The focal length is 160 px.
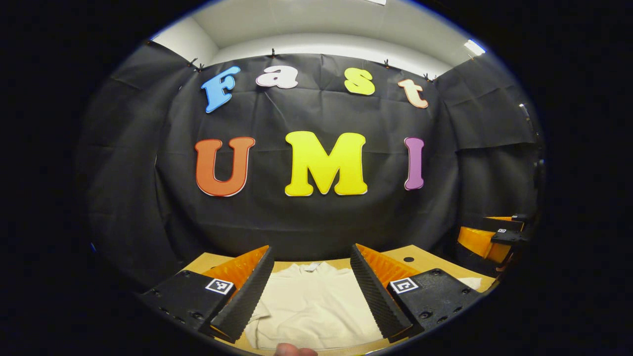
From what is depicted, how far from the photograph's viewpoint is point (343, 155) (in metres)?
0.668

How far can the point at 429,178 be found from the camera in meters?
0.715

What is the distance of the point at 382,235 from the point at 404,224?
0.144 meters

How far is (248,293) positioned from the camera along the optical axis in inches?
2.66

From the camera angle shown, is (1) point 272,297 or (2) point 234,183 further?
(2) point 234,183

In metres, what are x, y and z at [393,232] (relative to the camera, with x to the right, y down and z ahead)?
(0.396, 0.294, 0.694)

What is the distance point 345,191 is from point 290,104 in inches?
21.01

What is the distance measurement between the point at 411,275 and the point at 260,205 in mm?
634

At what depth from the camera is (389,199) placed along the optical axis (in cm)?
68.0

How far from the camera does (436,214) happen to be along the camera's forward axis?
27.36 inches

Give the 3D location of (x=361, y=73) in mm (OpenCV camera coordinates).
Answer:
(279, -736, 721)

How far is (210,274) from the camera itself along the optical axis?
7.2 cm

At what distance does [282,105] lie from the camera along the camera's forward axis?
668mm

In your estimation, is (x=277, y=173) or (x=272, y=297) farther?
(x=277, y=173)

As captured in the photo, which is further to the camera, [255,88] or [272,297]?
[255,88]

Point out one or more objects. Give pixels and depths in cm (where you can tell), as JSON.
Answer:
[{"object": "table", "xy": [420, 254], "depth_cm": 56.5}, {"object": "cream garment", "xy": [311, 306]}]

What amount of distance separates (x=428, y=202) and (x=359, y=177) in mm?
463

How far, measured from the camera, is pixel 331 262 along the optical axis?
0.638 metres
